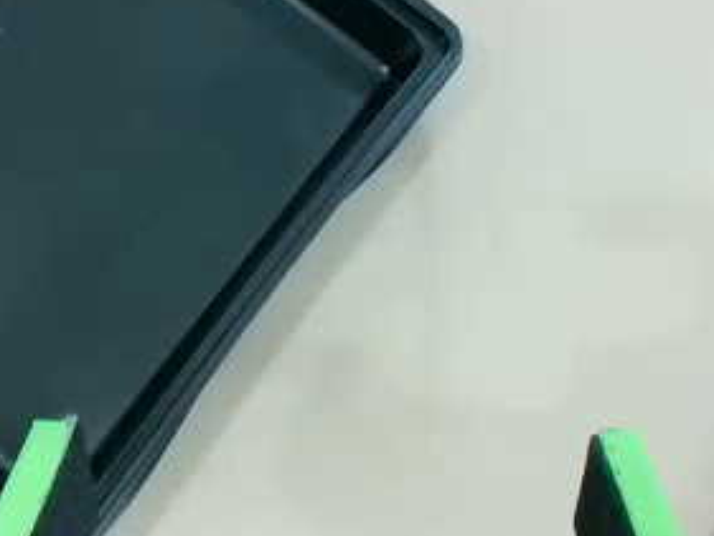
- true distance point (641, 133) to point (120, 1) (centimetres): 17.3
- estimated depth of point (151, 262) (centimetres): 25.6
- point (641, 133) depth value (centimetres): 29.0
- camera depth of point (390, 260) (centimetres): 27.1
- point (611, 11) camera range (centimetres): 29.2
- point (181, 123) z-depth (centimetres): 26.1
- depth to point (618, 184) (centimetres): 28.7
- distance camera to point (120, 1) (centimetres): 26.0
